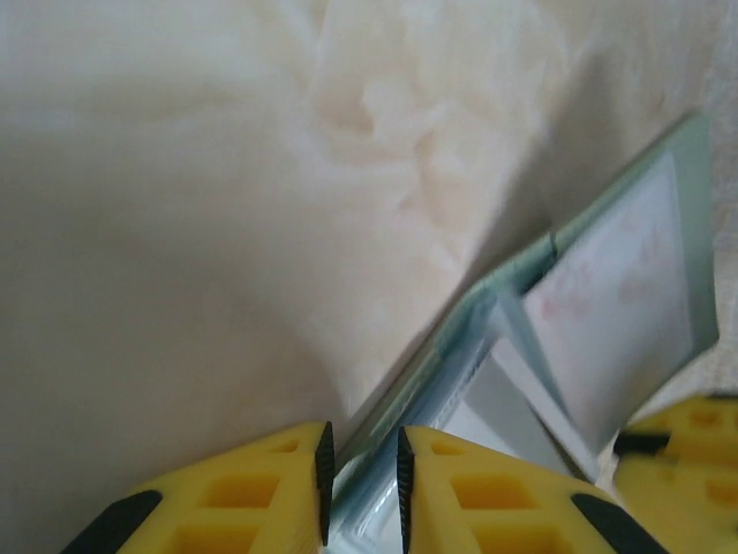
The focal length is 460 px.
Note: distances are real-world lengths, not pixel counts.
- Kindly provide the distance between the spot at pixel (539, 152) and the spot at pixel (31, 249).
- Approx. 0.12 metres
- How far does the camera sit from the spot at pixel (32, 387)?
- Approx. 0.06 metres
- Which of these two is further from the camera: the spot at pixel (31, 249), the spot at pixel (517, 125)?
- The spot at pixel (517, 125)
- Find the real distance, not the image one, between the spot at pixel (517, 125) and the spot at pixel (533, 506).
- Approx. 0.10 metres
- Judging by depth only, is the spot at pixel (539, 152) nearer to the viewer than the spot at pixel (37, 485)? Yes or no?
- No
